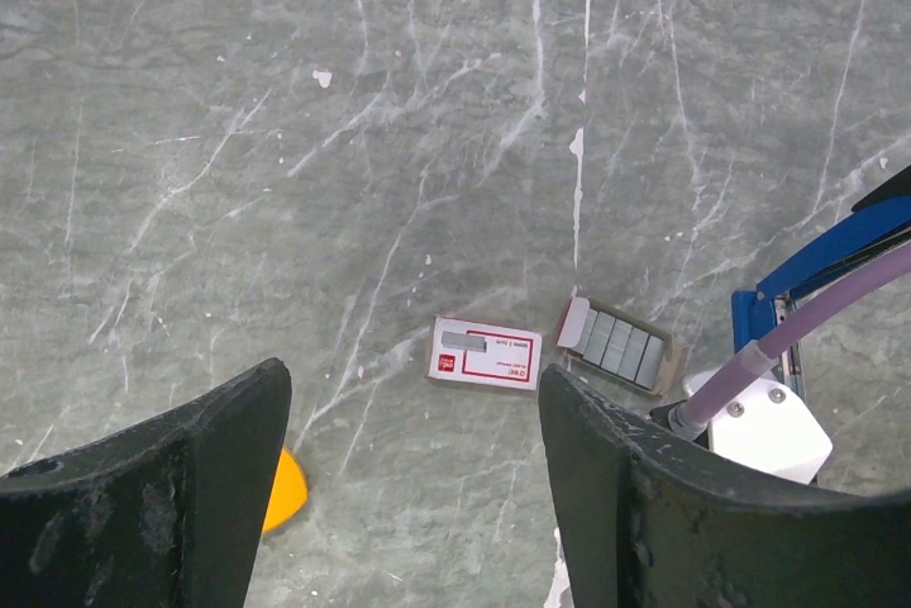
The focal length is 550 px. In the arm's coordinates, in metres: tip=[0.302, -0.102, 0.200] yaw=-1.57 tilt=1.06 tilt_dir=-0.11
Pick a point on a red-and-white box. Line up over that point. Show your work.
Red-and-white box: pixel (482, 354)
Spot straight below the gripper: (360, 384)
Gap right in the picture ≈ 0.072 m
Gap up in the picture ≈ 0.019 m
Picture right, in the arm's axes = (cos(yaw), sin(yaw)) = (cos(-1.57), sin(-1.57)) = (0.001, -1.000)
Picture up, in the arm's axes = (-sin(yaw), cos(yaw)) = (1.000, 0.001)
Move = gap right * picture right + gap up * picture up = 0.072 * (0.001, -1.000) + 0.019 * (1.000, 0.001) = (0.019, -0.072) m
New position = tip + move = (0.302, -0.102) + (0.019, -0.072) = (0.321, -0.174) m
Distance to move = sqrt(0.019^2 + (-0.072)^2) = 0.074 m
Lined up before moving (within 0.02 m)? 0.074 >= 0.02, so no
